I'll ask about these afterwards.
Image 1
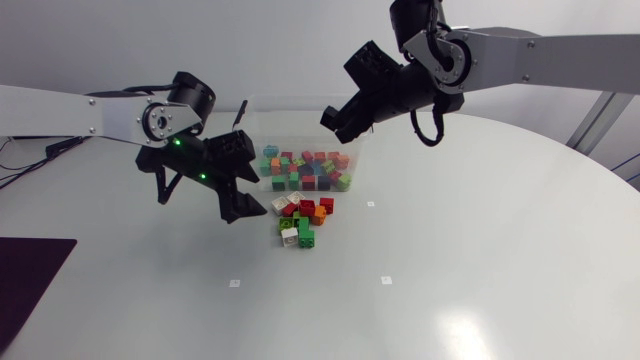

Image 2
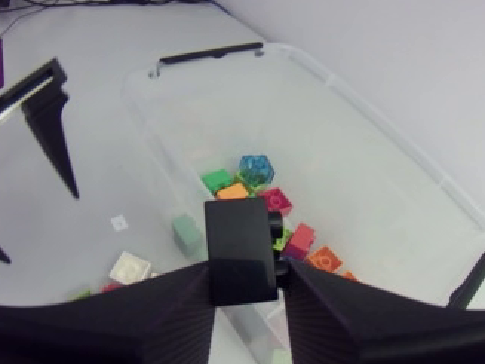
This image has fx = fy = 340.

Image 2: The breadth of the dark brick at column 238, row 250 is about two centimetres.
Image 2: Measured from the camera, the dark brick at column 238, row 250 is eleven centimetres away.
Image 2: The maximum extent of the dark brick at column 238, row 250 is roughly three centimetres.
